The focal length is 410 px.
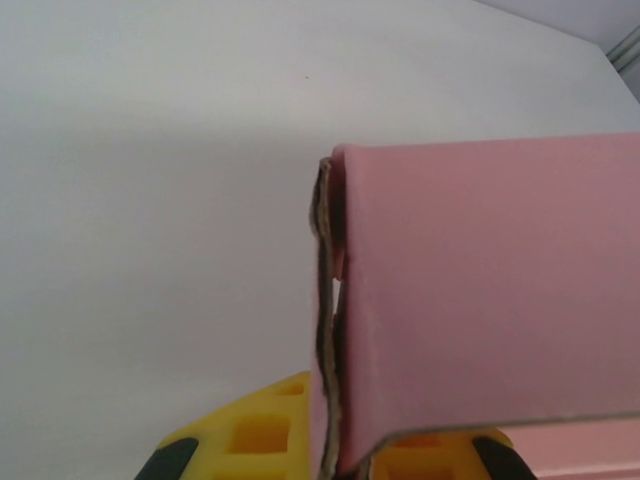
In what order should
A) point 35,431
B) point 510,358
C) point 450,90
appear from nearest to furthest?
point 510,358, point 35,431, point 450,90

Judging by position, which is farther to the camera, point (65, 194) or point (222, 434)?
point (65, 194)

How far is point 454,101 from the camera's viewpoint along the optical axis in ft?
1.321

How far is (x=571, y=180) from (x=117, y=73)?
0.266 m

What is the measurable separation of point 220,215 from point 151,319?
0.071 meters

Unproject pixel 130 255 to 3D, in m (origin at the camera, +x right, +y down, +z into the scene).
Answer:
(-0.095, 0.008, 0.205)

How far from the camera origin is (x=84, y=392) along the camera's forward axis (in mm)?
171

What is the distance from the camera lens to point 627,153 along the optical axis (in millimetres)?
79

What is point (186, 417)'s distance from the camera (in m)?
0.182

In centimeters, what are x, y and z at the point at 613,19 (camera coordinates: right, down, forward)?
(44.4, -33.4, 62.3)

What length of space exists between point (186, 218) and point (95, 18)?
0.520 feet

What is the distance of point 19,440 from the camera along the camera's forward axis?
155 mm

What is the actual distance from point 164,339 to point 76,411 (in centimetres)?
4.4

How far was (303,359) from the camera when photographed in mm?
217

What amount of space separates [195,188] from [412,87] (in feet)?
0.793

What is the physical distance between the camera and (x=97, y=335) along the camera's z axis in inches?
7.18

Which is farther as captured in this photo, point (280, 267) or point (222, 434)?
point (280, 267)

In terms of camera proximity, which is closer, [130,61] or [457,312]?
[457,312]

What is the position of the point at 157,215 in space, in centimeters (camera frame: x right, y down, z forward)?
(-8.8, -1.3, 22.1)

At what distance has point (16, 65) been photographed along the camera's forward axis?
229 millimetres

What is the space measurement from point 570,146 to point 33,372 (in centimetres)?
20.1

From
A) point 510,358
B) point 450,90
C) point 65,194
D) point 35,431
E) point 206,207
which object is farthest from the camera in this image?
point 450,90

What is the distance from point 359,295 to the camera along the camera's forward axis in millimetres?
65
